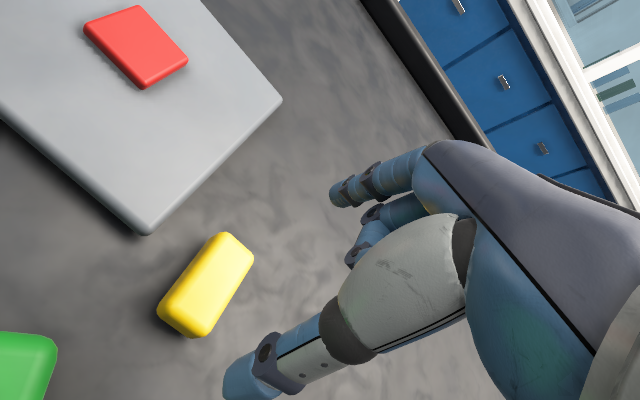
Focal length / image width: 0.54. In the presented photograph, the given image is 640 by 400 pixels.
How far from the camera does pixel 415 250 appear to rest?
0.078 m

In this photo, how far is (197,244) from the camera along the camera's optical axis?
0.733ft

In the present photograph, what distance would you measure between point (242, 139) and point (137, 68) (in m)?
0.079

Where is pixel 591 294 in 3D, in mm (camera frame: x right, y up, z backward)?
(41, -14, -52)

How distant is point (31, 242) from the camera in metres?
0.167

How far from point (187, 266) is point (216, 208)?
0.045 meters

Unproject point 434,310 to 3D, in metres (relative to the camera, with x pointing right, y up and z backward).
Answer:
(0.025, -0.024, -0.077)

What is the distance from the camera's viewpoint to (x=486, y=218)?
0.074 m

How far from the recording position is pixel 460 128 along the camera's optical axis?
58.2 centimetres

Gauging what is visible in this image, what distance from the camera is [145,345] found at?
0.185 m

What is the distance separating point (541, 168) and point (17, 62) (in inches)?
108.72

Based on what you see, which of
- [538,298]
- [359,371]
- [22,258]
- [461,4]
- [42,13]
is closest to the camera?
[538,298]

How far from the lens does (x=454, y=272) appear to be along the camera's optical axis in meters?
0.074

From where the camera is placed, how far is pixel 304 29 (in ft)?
1.286

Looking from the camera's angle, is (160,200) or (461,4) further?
(461,4)

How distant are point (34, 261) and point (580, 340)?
207 mm

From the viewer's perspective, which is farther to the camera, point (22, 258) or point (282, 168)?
point (282, 168)

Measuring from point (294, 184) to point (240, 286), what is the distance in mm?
102

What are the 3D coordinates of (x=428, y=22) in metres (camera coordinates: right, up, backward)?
(0.641, 1.049, -2.072)

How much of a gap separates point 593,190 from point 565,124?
547mm

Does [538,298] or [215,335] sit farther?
[215,335]

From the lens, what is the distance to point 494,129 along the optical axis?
235.5 cm

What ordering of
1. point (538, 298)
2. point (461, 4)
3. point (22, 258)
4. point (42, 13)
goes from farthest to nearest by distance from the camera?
point (461, 4), point (42, 13), point (22, 258), point (538, 298)
